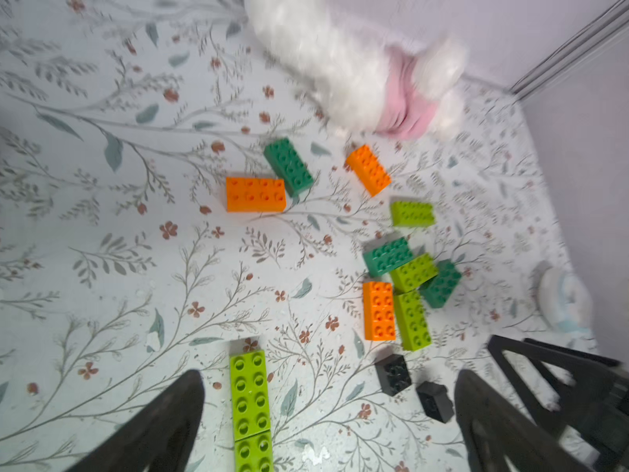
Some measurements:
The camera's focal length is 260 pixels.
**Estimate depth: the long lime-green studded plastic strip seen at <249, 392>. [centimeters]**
23.9

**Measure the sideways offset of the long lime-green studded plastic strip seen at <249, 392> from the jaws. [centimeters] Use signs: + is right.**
-7.5

